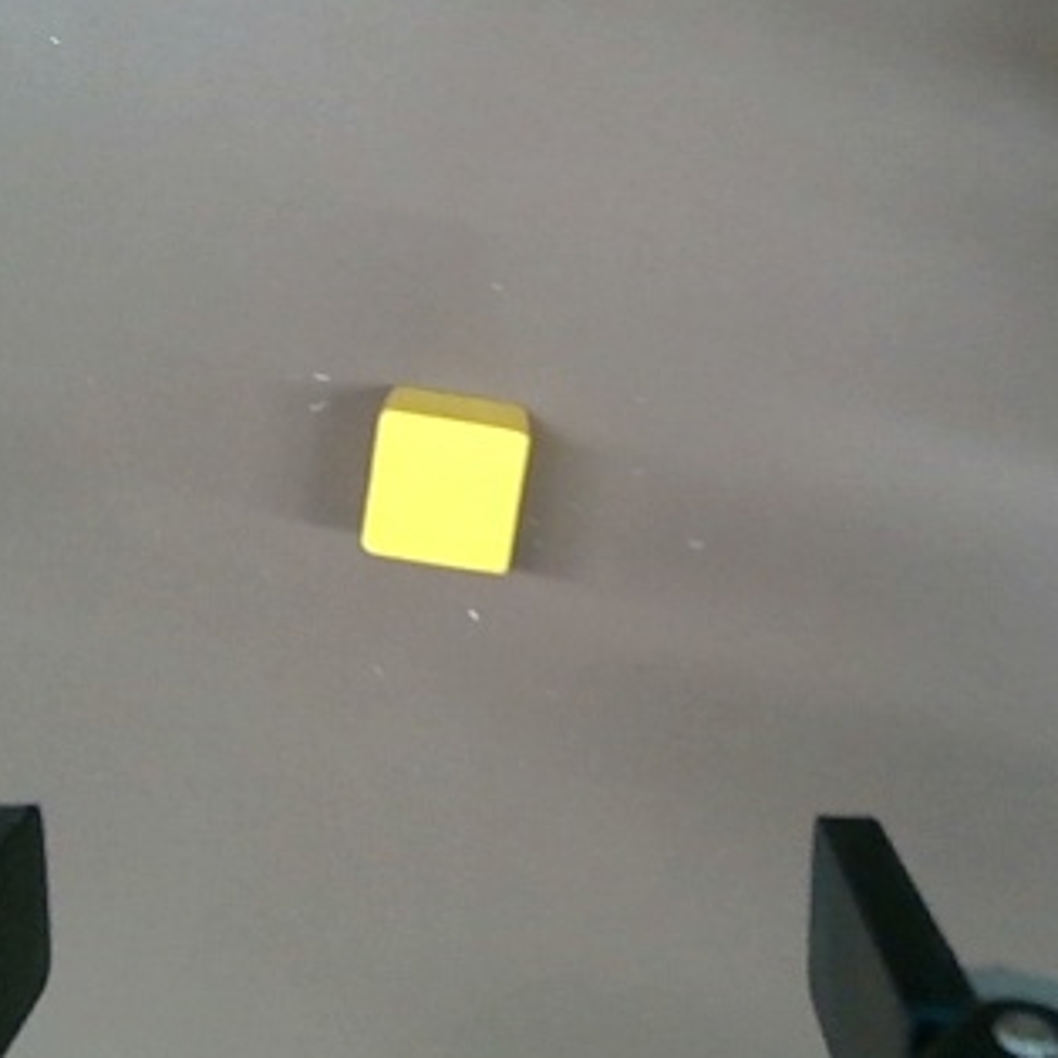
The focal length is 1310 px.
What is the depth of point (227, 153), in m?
0.460
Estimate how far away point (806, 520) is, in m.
0.485
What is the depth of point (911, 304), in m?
0.472
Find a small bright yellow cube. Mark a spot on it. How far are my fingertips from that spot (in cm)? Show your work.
Where the fingertips would meet: pixel (441, 847), depth ≈ 16.4 cm
Small bright yellow cube: pixel (446, 466), depth ≈ 43.0 cm
Ahead = object depth − fingertip depth = 43.0 − 16.4 = 26.6 cm
Right of the fingertips ≈ -1.6 cm
Down from the fingertips ≈ -2.9 cm
Straight-line distance = √(ahead² + right² + down²) = √(26.6² + (-1.6)² + (-2.9)²) = 26.8 cm
